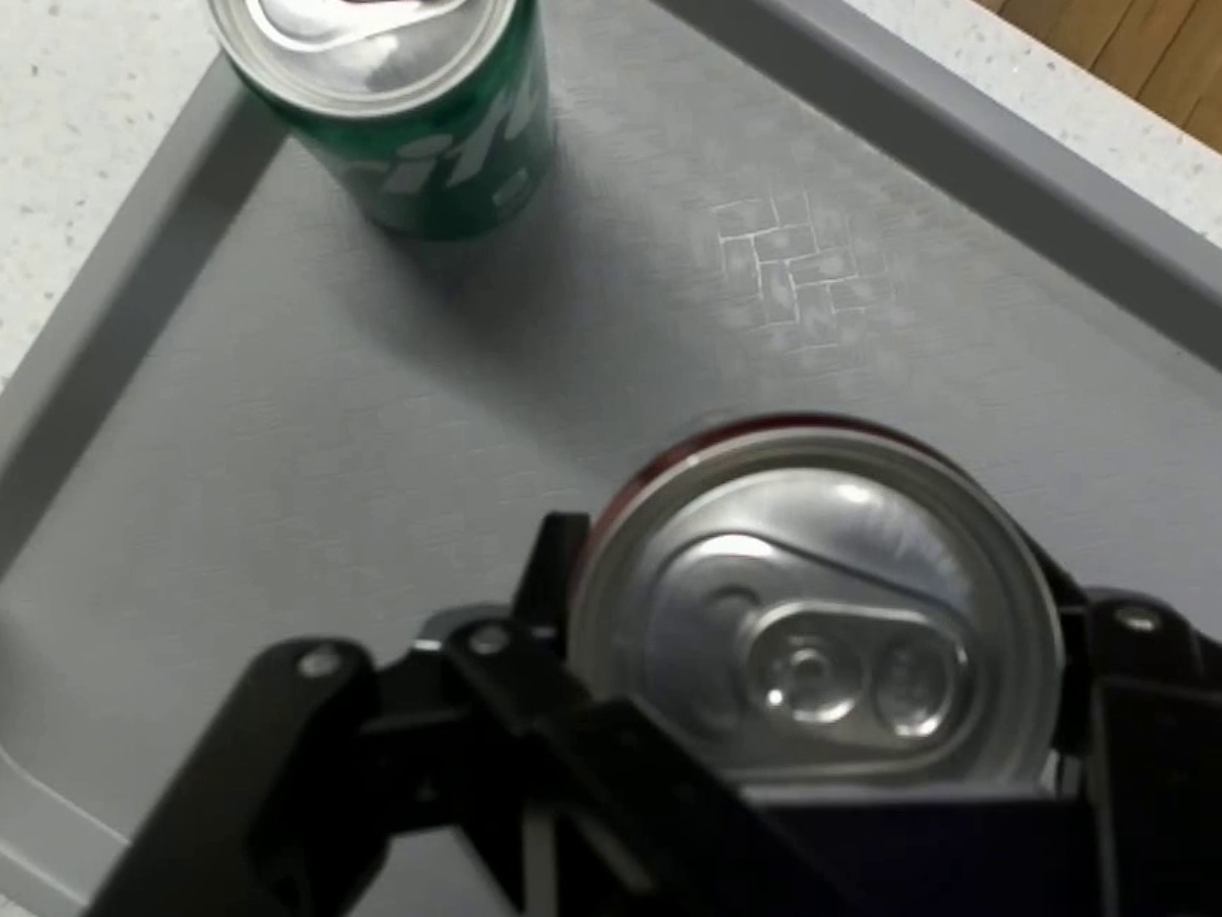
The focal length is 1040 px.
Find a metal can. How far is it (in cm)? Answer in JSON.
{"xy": [814, 608], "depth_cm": 12.7}
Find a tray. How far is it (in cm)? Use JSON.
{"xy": [311, 407], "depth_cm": 27.6}
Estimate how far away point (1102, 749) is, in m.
0.097
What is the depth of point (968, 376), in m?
0.278
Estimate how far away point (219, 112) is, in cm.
25.6
